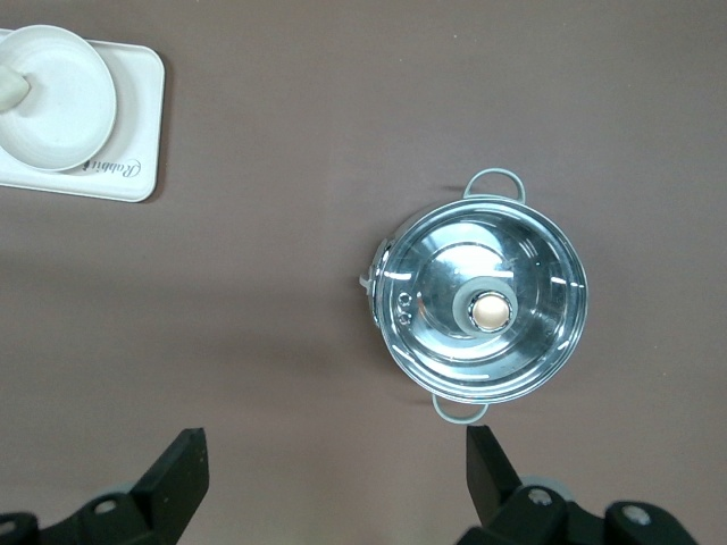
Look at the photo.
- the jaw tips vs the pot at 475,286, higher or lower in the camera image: lower
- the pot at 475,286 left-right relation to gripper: right
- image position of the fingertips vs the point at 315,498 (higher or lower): higher
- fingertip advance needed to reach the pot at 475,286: 306 mm
